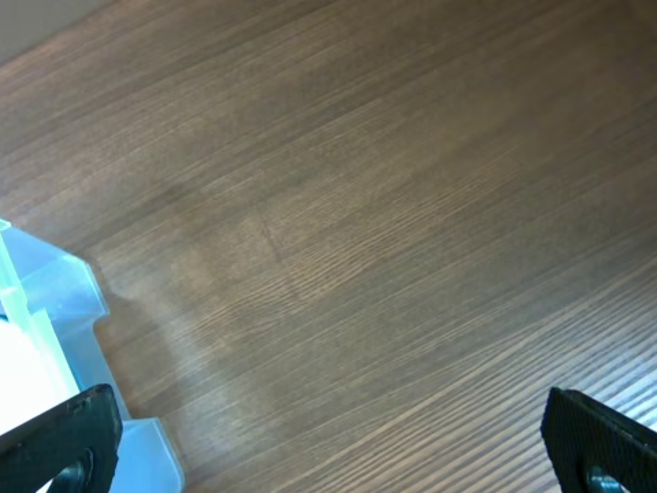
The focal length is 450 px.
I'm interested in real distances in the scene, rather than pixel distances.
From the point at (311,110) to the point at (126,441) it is thirty-two centimetres.
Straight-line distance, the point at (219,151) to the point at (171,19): sixteen centimetres.
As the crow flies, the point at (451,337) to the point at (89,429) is thirty-three centimetres.
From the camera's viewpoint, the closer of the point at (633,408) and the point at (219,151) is the point at (633,408).
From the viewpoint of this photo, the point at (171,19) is forty-seven centimetres away.
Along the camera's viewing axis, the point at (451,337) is thirty-seven centimetres out.
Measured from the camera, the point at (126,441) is thirty-three centimetres away.
